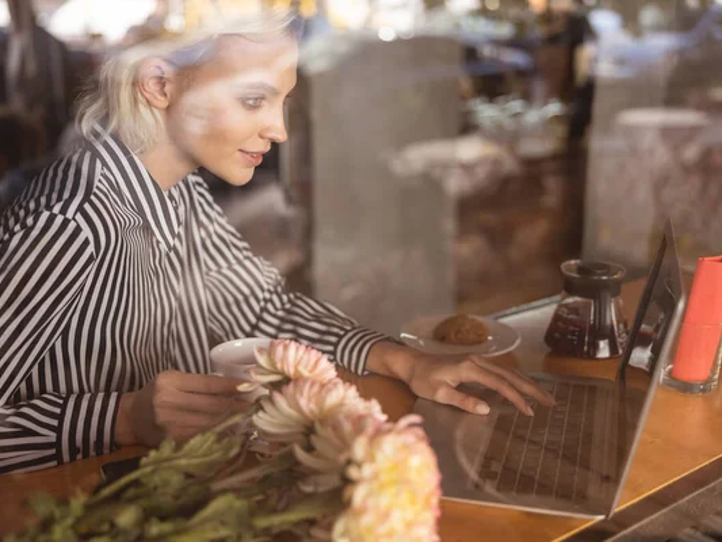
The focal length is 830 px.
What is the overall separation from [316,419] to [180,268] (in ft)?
2.04

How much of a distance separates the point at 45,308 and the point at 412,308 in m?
2.72

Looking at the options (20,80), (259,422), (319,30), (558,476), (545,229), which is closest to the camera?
(259,422)

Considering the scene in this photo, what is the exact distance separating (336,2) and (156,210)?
2.25 m

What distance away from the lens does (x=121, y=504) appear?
2.31ft

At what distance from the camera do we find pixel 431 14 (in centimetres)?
354

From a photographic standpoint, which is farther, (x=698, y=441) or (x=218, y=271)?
(x=218, y=271)

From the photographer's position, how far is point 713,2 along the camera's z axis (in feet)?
10.2

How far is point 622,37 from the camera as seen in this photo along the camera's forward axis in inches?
139

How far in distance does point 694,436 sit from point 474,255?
9.39ft

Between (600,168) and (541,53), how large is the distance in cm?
94

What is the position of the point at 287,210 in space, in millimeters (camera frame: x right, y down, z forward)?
(-267, -220, 3037)

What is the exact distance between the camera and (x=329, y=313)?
1.44 m

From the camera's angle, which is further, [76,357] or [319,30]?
[319,30]

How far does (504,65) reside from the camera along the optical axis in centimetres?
397

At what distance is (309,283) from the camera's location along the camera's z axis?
321cm

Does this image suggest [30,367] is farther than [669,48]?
No

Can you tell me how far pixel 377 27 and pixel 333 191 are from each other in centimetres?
69

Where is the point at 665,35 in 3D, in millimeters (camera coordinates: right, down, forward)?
(1221, -941, 3298)

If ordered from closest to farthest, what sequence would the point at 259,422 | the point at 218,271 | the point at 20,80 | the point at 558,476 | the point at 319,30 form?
the point at 259,422 → the point at 558,476 → the point at 218,271 → the point at 20,80 → the point at 319,30

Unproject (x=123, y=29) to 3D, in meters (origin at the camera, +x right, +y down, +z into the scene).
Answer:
(-0.37, -0.38, 1.31)

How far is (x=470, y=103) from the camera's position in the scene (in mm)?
3792

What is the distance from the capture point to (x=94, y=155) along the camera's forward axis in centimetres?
111
